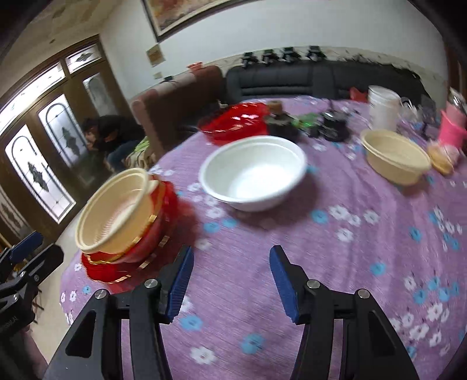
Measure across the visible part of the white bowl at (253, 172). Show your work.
Actual size: about 14.1 cm
Opposite edges: (204, 190), (307, 157)
Size in the image = sqrt((307 - 204)^2 + (190 - 157)^2) = 108 px
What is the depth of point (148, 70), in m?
1.858
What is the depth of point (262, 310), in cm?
15.5
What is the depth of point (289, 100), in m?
0.536
